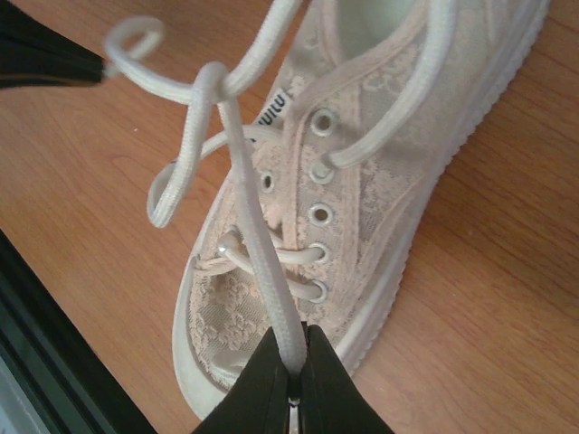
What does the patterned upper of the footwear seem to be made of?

It seems to be made of a lacy fabric.

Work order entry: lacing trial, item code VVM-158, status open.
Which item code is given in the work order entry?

VVM-158

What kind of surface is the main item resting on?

A brown wood-look surface

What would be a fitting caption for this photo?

A robot gripper works on the lace of a pale sneaker.

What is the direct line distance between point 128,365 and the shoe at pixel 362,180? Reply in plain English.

0.220m

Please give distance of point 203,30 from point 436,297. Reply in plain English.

It comes to 0.206m.

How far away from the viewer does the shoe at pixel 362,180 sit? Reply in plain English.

It's 0.123m away.

